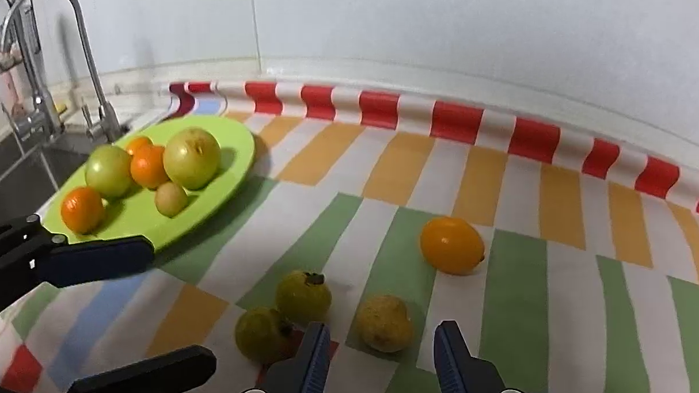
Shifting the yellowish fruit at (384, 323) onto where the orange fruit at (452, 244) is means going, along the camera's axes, 0.04 m to the right, 0.04 m up and 0.04 m forward.
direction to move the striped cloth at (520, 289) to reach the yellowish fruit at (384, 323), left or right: left
